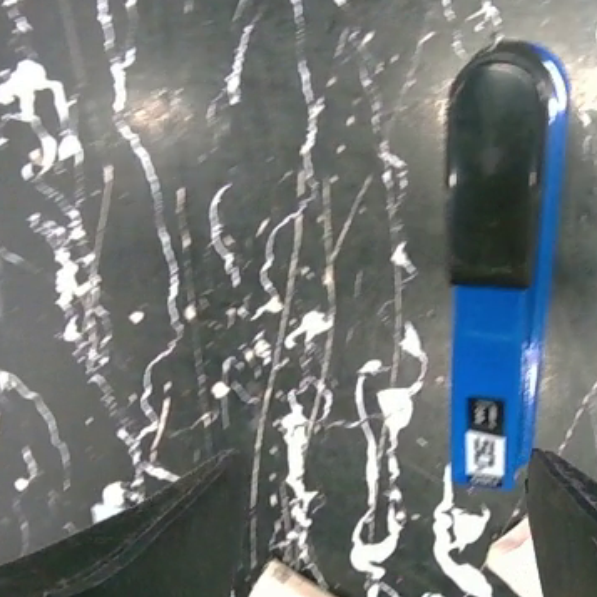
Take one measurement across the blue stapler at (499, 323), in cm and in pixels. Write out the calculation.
Actual span ≈ 14.4 cm
Edge pixels: (493, 487), (510, 42)
Span in pixels = √((510 − 493)² + (487 − 42)²) = 445 px
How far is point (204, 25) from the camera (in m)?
0.24
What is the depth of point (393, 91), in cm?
23.3
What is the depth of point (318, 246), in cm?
25.9
